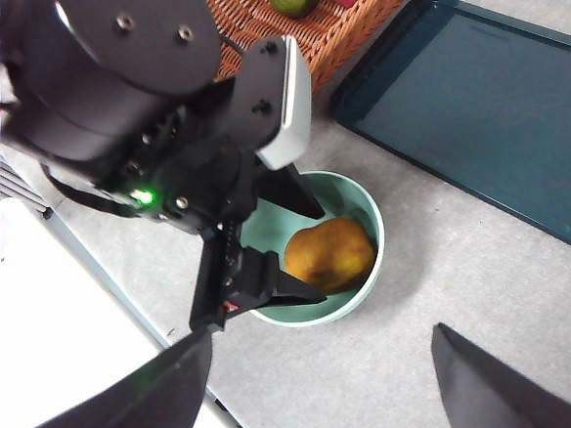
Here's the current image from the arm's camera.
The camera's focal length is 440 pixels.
Q1. Distance from the jaw tips to the dark tray at [508, 117] along the approach axis?
A1. 26.8 centimeters

Q2. Tell me whether the dark tray at [508, 117] is left or right of the end effector.
A2. Right

